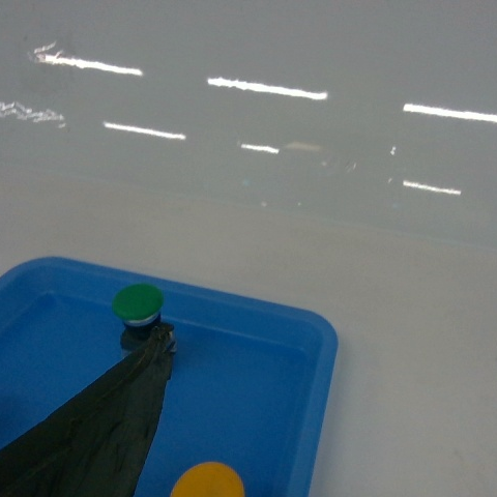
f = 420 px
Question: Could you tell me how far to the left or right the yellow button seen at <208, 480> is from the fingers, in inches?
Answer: 2.4 inches to the left

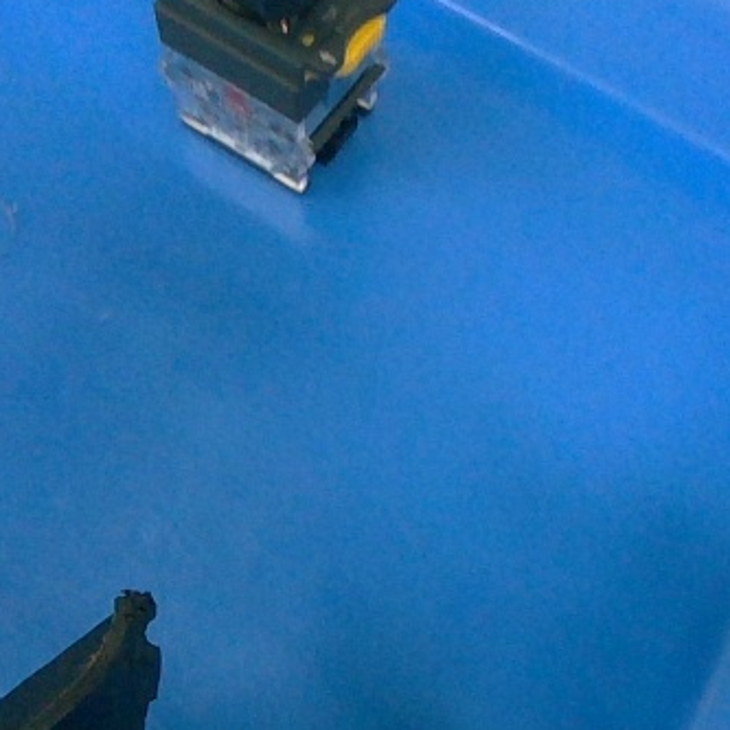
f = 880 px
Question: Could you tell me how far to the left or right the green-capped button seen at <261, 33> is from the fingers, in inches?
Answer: 1.6 inches to the left

